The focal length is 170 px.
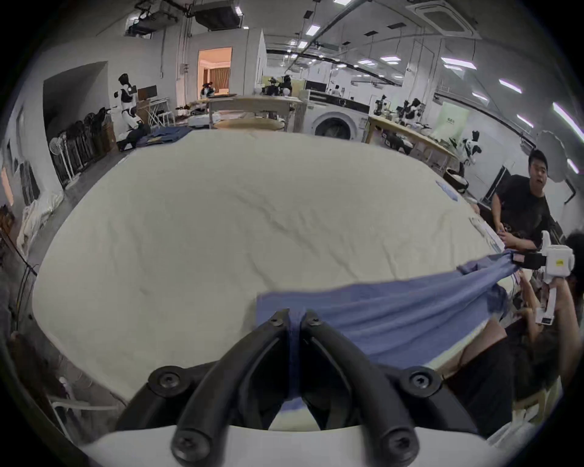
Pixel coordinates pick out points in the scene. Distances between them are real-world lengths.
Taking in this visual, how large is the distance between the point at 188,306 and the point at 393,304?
0.300 metres

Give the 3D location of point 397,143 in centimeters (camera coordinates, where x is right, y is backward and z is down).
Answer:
(260.2, -342.4, -224.3)

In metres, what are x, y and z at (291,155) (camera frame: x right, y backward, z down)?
(-0.002, -0.614, -0.298)

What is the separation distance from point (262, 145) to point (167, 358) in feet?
2.409

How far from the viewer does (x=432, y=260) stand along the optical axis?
328mm

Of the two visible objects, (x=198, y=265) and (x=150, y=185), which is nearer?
(x=198, y=265)

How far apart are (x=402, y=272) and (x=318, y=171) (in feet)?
1.314

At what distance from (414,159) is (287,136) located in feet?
3.307

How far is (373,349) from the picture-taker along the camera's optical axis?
0.507ft

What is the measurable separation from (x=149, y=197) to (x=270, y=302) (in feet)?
1.333

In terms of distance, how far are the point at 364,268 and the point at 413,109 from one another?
15.623ft

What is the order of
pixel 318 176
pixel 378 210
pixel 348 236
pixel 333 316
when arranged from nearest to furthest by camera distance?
1. pixel 333 316
2. pixel 348 236
3. pixel 378 210
4. pixel 318 176

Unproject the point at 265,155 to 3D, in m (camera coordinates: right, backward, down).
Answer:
(-0.096, -0.578, -0.282)

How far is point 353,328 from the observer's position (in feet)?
0.577

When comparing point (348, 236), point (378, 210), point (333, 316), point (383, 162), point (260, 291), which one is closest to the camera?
point (333, 316)

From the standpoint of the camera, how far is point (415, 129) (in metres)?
3.026

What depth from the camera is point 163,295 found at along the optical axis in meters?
0.201

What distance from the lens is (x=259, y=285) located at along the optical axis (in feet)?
0.795

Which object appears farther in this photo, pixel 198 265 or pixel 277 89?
pixel 277 89

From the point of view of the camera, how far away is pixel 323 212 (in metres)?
0.386

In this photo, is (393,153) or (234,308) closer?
(234,308)

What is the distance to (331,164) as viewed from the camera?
0.606 meters

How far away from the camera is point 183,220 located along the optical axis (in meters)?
0.307
